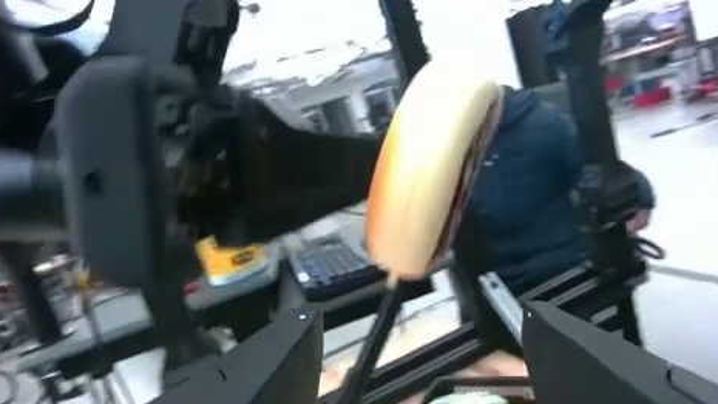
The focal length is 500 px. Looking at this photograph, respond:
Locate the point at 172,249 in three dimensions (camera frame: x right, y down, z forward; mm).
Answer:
(-50, 13, 137)

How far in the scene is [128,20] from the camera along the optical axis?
0.671ft

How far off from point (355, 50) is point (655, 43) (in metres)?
3.24

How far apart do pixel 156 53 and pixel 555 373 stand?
0.19 meters

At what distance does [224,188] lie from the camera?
18.7 centimetres

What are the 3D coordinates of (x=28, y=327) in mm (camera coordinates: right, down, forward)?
(-582, 222, 885)

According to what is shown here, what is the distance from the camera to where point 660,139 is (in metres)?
5.44

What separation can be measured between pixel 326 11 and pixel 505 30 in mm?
1455

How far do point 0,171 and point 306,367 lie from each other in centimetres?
17.8

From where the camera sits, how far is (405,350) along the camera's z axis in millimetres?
730

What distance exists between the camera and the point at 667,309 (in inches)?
89.57

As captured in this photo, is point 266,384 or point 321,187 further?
point 321,187

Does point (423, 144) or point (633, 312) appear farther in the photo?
point (633, 312)

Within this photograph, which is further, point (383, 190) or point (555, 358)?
point (383, 190)

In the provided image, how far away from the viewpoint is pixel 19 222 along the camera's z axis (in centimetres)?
20.8

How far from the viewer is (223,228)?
191mm

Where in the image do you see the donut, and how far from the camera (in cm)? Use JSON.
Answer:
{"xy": [428, 167], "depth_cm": 15.5}

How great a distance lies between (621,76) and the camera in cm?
507.4
